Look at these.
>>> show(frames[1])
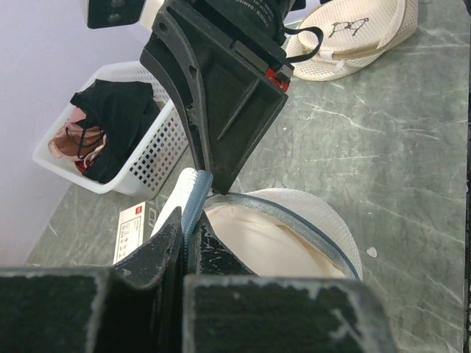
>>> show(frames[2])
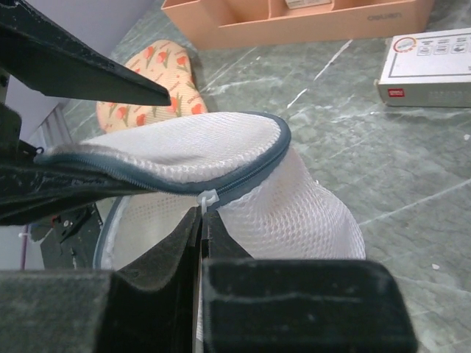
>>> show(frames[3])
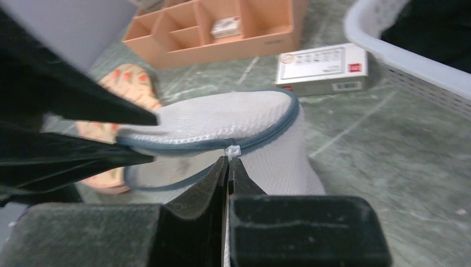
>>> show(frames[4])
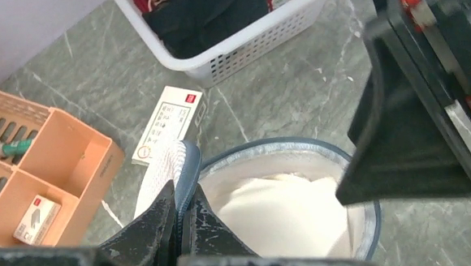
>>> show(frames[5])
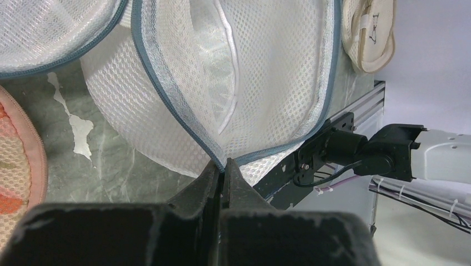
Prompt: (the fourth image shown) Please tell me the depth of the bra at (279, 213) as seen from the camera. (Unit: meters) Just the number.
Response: 0.297

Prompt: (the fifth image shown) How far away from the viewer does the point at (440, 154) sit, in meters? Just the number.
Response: 0.309

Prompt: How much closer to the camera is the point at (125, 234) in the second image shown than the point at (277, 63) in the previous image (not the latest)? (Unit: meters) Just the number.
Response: 0.334

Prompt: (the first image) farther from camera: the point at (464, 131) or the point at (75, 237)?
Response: point at (75, 237)

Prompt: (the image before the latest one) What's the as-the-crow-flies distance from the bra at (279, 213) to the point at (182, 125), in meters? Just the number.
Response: 0.184

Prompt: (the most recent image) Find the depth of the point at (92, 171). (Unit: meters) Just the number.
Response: 0.204

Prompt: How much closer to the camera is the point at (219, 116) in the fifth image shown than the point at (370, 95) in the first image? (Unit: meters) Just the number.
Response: 0.194

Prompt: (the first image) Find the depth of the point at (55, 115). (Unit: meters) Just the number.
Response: 0.668

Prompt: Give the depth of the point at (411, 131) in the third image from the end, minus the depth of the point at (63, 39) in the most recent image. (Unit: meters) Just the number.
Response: 0.117

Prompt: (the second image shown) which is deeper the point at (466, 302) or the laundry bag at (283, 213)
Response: point at (466, 302)

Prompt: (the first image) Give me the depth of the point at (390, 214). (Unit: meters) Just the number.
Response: 0.344

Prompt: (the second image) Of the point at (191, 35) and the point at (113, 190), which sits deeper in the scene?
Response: point at (191, 35)

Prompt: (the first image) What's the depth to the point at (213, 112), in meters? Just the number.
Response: 0.208

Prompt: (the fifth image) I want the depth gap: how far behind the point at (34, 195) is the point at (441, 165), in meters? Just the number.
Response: 0.157

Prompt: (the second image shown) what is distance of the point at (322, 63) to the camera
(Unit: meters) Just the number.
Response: 0.373

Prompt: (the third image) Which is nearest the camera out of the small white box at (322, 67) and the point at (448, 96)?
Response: point at (448, 96)

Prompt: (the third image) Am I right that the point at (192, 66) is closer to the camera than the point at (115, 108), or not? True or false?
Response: false

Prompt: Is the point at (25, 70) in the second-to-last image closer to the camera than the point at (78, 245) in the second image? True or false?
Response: false

